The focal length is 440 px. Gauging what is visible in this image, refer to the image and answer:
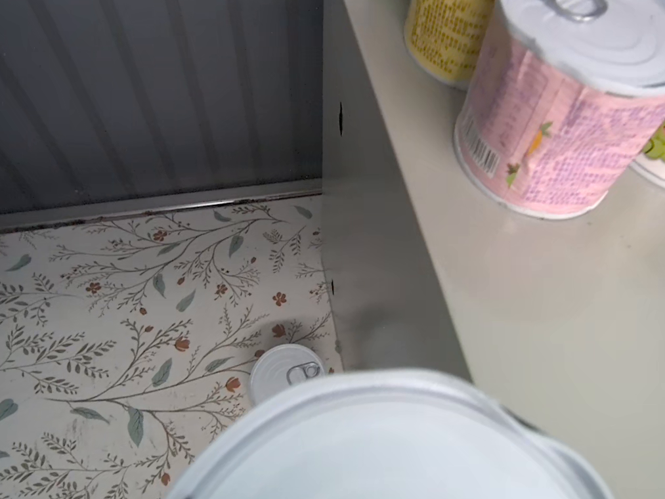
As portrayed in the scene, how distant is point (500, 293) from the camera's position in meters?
0.161

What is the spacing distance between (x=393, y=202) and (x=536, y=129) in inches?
2.92

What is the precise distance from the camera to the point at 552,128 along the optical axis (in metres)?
0.149

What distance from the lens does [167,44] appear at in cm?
49.3

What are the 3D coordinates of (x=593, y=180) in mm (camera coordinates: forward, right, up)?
(166, 104, 25)

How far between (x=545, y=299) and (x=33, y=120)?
0.572m

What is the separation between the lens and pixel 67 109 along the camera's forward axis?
53.2 cm

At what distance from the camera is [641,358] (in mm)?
148

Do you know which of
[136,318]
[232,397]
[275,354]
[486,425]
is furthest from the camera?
[136,318]

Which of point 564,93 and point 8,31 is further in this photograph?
point 8,31

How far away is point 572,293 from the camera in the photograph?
0.161m

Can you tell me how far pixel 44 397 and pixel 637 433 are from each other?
1.759 feet

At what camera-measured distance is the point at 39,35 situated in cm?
46.7

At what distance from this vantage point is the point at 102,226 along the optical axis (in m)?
0.601

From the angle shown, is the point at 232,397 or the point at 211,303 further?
the point at 211,303

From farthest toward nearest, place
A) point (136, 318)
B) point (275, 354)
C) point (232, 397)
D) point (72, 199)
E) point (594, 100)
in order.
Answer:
point (72, 199) > point (136, 318) > point (232, 397) > point (275, 354) > point (594, 100)

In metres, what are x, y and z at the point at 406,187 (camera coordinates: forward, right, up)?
(0.188, 0.033, 0.024)

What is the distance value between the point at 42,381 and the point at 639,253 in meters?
0.552

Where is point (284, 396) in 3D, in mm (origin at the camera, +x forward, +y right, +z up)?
(71, -7, -22)

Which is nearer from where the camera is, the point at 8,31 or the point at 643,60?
the point at 643,60

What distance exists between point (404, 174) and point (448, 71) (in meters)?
0.064

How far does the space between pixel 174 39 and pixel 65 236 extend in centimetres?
27.0

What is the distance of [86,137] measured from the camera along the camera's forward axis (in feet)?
1.855
